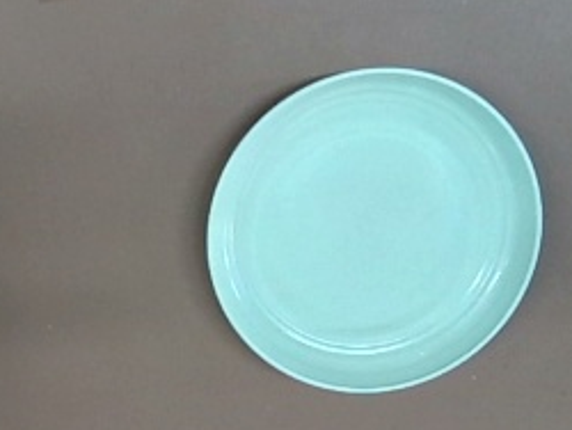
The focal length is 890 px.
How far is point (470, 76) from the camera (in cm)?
52.1
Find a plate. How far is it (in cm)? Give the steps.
Location: (378, 211)
Edge pixels: (255, 351), (496, 110)
Span in pixels = √((496 - 255)² + (351 - 110)²) = 341 px
Physical span ≈ 20.1 cm
Distance = focal length · physical span / span in pixels = 890 · 20.1 / 341 = 52.5 cm
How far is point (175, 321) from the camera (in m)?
0.57
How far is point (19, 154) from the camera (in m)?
0.53
